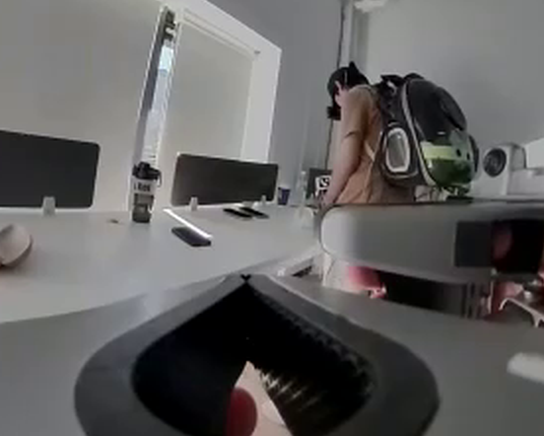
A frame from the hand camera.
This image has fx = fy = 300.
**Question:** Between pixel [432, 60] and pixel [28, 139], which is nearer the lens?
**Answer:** pixel [28, 139]

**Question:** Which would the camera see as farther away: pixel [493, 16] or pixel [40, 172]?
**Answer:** pixel [493, 16]

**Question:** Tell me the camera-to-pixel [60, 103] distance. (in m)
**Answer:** 0.94 metres

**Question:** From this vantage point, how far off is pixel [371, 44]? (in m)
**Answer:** 3.04 metres

